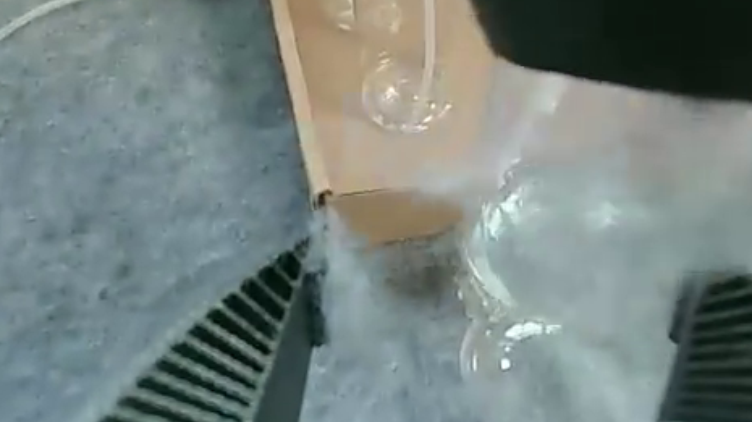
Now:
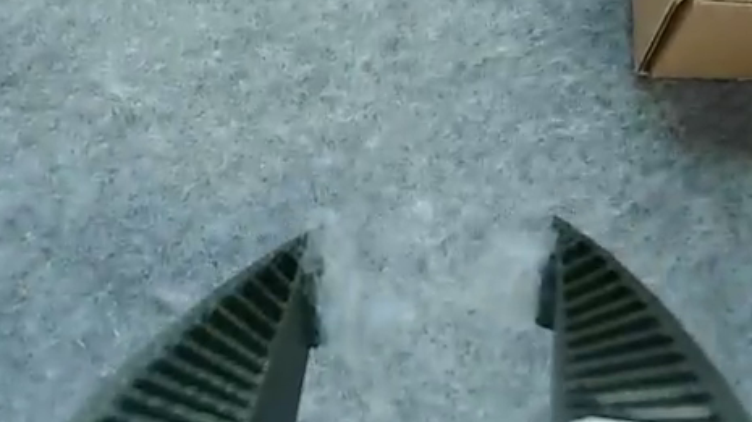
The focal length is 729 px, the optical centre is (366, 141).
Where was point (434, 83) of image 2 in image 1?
[164, 296]
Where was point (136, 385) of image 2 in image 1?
on the gripper
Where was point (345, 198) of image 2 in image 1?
hidden
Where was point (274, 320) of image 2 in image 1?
on the gripper
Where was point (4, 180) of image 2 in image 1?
out of view
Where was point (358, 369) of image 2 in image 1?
out of view
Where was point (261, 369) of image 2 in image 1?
on the gripper
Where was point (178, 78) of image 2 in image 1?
out of view
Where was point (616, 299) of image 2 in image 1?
on the gripper
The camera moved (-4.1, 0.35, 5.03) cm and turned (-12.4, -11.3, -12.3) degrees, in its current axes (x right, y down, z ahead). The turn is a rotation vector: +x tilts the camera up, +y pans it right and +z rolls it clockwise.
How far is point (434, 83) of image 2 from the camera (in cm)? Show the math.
Same point in image 1: (164, 296)
Lens distortion: small
Without the rotation = (164, 296) rotated by (12.4, 11.3, 12.3) degrees = (304, 105)
Parallax in x = 304 - 434 = -130 px
Pixels from centre = 304 - 366 = -62 px
Depth = (focal length * move right - pixels from centre * move ahead) / parallax = (729 * (-4.1) - (-62) * 5.03) / (-130) = (-2988.9 - (-311.86)) / (-130) = -2677.04 / (-130) = 20.6 cm
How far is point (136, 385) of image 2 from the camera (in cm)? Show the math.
Same point in image 1: it moves with the camera, so can't triangulate
Depth: about 9.3 cm
